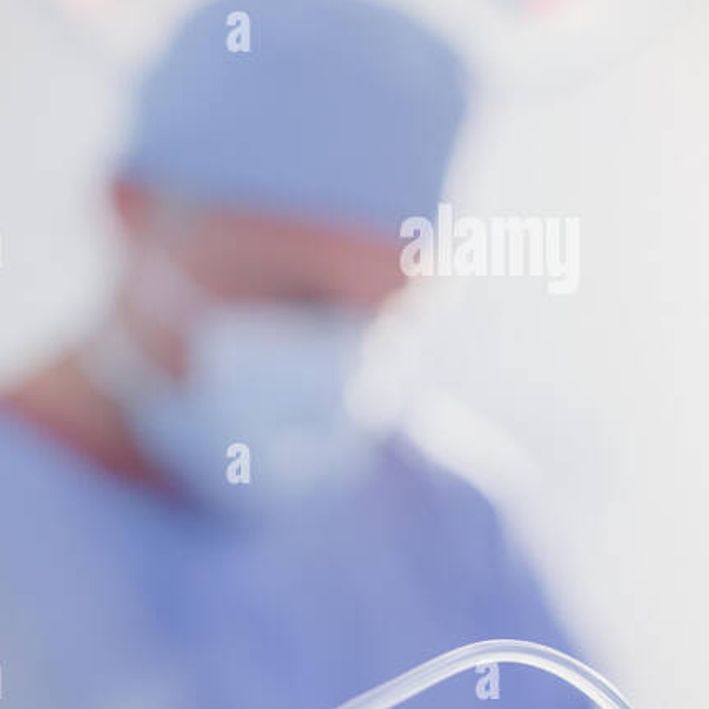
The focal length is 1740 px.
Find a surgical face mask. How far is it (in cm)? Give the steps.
Pixel: (248, 402)
Edge pixels: (102, 384), (357, 420)
Apparent span = sqrt((357 - 102)^2 + (420 - 384)^2) = 258 px
True span: about 15.2 cm
Distance from the camera = focal length * true span / apparent span = 1740 * 15.2 / 258 = 102.5 cm
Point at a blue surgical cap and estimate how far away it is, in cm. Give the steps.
Pixel: (301, 108)
Edge pixels: (138, 103), (462, 108)
Apparent span = sqrt((462 - 138)^2 + (108 - 103)^2) = 324 px
True span: about 18.7 cm
Distance from the camera = focal length * true span / apparent span = 1740 * 18.7 / 324 = 100.4 cm
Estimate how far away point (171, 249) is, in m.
1.020
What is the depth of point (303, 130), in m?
1.002
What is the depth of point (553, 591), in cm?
108.4
